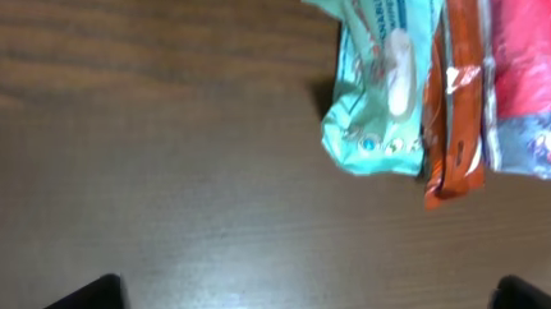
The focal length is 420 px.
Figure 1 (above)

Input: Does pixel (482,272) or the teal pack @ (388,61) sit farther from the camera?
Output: pixel (482,272)
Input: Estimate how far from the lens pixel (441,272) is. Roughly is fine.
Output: 272 millimetres
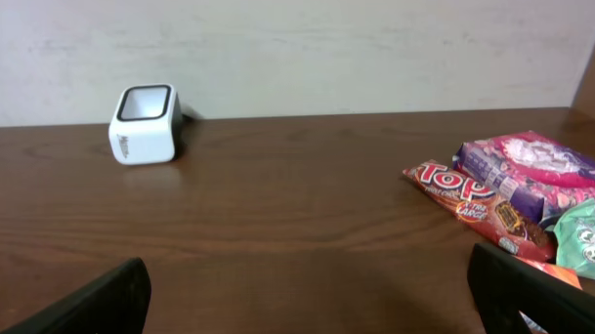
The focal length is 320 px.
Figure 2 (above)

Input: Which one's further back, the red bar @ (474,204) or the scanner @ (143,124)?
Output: the scanner
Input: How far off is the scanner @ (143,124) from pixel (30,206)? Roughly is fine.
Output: 168 millimetres
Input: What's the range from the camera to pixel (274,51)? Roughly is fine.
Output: 551 millimetres
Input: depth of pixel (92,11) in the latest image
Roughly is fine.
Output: 515 millimetres
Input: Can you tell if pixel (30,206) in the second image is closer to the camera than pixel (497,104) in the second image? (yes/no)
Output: yes
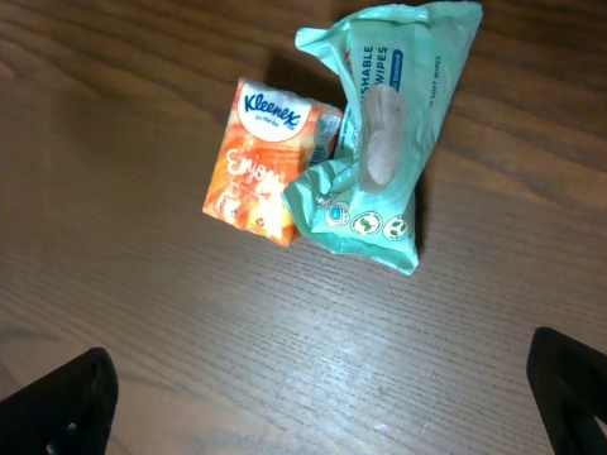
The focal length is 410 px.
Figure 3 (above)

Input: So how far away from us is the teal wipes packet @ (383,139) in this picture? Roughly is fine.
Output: 171 millimetres
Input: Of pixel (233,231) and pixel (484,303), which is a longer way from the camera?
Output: pixel (233,231)
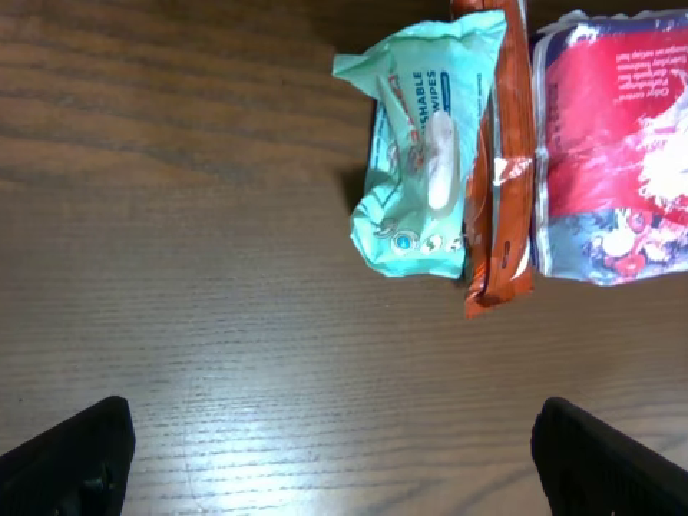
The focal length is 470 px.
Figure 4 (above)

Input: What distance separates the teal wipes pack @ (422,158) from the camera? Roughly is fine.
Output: 201 millimetres
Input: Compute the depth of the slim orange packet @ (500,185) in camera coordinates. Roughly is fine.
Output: 226 millimetres
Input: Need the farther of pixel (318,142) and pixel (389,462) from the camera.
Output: pixel (389,462)
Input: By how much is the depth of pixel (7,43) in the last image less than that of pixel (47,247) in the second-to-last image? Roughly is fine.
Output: 112 millimetres
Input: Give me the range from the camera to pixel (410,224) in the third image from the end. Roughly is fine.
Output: 349 millimetres
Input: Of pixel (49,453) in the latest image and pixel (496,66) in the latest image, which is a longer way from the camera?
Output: pixel (496,66) in the latest image
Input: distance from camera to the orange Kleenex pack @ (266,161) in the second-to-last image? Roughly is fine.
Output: 199 millimetres
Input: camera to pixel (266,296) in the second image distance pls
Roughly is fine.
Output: 278 millimetres
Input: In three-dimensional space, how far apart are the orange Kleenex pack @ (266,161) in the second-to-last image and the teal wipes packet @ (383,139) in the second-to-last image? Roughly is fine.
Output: 59 millimetres
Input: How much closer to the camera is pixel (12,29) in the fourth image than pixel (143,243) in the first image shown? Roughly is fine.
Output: 49 millimetres
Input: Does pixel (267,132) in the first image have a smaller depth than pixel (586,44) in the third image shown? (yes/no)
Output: no
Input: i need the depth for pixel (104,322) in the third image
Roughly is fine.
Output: 294 millimetres
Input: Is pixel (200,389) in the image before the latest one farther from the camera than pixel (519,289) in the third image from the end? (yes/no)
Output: yes
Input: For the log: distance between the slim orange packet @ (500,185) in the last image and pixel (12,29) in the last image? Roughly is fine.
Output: 225 millimetres
